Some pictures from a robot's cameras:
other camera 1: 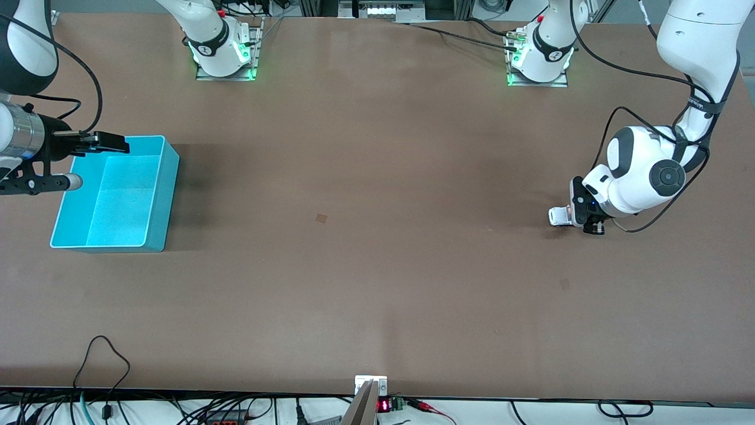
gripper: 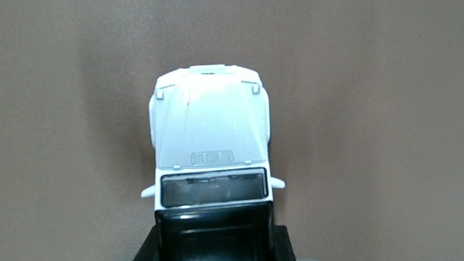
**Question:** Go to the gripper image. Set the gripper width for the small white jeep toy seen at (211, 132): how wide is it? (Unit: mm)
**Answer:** Roughly 49 mm.

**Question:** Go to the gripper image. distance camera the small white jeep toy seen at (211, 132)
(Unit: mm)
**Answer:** Roughly 135 mm.

